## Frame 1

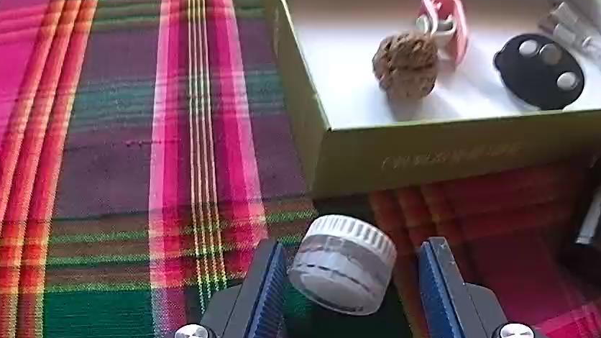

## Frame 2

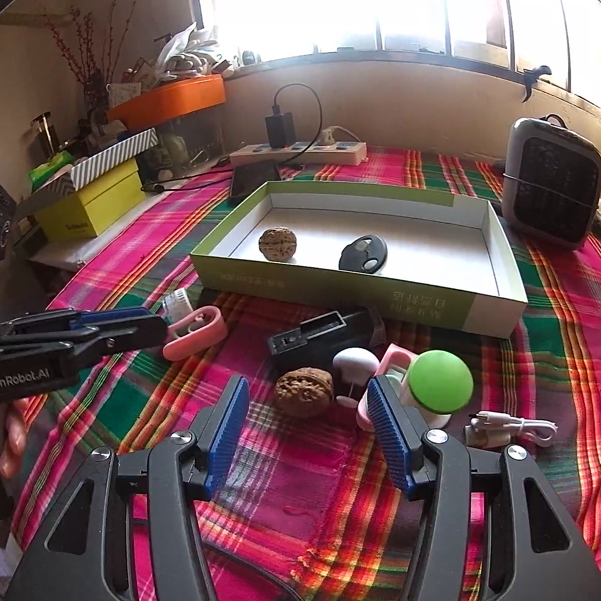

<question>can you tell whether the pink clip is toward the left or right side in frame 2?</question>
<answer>left</answer>
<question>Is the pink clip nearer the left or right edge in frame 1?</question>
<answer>right</answer>
